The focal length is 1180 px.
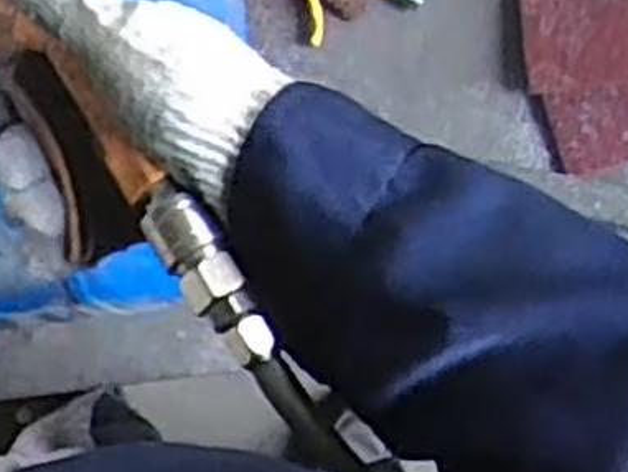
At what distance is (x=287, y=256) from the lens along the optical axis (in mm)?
378

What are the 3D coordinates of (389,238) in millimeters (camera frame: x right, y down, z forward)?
(23, 1, 357)

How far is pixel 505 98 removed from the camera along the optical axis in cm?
87.6

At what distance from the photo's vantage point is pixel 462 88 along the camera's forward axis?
87.7cm

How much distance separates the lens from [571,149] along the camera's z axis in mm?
869

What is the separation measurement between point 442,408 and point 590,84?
0.56m

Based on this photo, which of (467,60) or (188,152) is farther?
(467,60)

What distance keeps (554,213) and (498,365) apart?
5.1cm

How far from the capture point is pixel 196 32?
1.298 feet

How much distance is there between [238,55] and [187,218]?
58mm

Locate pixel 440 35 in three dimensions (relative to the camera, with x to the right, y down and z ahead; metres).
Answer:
(0.095, -0.150, 0.879)

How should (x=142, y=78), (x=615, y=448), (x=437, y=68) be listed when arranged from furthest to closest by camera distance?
(x=437, y=68), (x=142, y=78), (x=615, y=448)

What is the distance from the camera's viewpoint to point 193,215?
39.9 centimetres

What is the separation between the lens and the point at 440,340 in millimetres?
339

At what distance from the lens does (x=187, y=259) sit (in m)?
0.40

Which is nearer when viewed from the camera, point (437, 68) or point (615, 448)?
point (615, 448)

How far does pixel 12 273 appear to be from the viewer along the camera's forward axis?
636 mm

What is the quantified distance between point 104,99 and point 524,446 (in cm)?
17.9

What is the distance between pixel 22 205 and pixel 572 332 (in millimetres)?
201

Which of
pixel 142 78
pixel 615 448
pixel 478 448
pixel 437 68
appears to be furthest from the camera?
pixel 437 68

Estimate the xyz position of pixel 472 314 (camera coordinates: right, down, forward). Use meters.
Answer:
(0.045, 0.022, 0.335)

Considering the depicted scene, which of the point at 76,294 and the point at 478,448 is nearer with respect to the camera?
the point at 478,448

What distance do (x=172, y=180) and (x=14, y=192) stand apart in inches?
2.39
